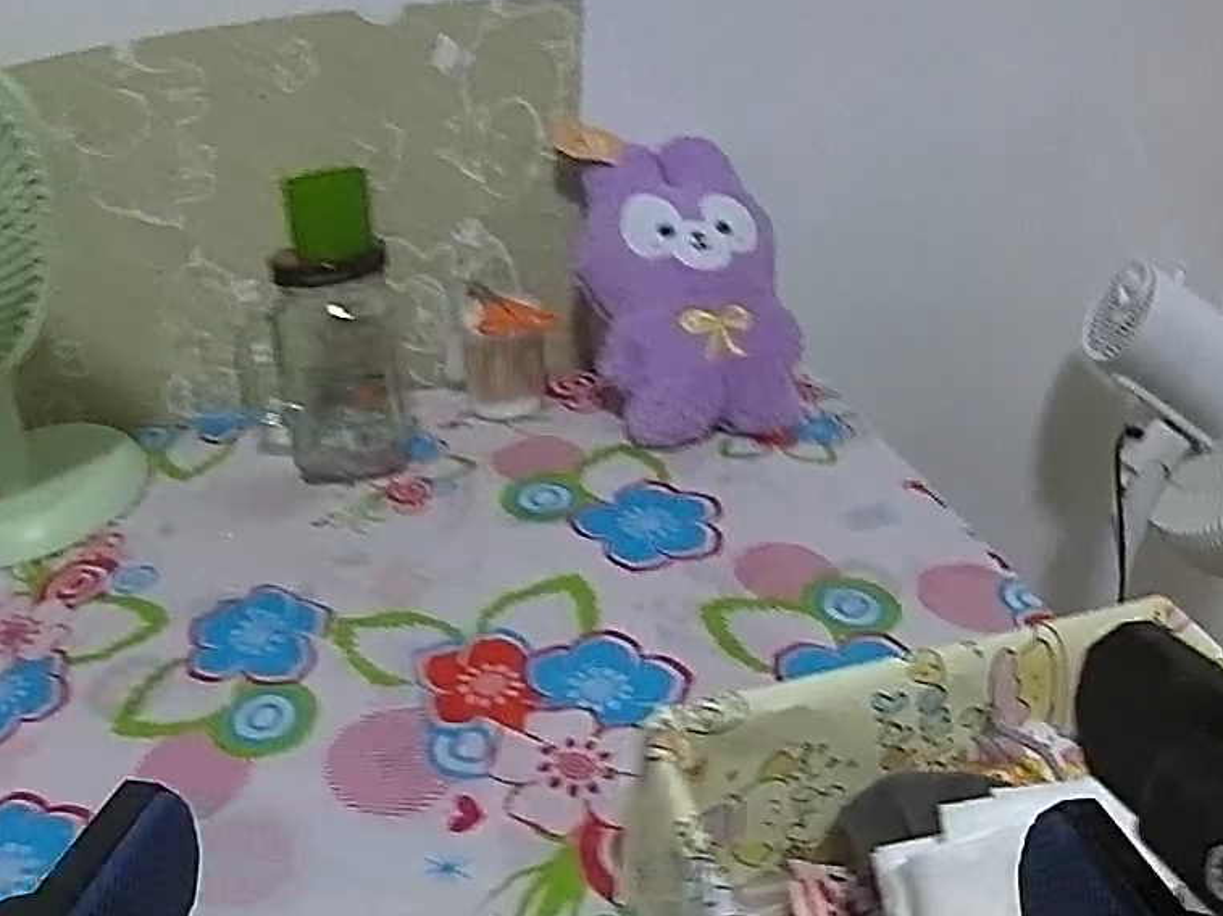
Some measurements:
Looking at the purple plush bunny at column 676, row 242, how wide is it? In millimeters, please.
116
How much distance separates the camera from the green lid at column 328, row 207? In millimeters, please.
540
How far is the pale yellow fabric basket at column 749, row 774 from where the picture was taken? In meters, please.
0.285
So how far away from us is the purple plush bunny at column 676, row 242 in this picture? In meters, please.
0.629
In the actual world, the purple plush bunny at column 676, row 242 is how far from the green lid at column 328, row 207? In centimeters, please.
22.5
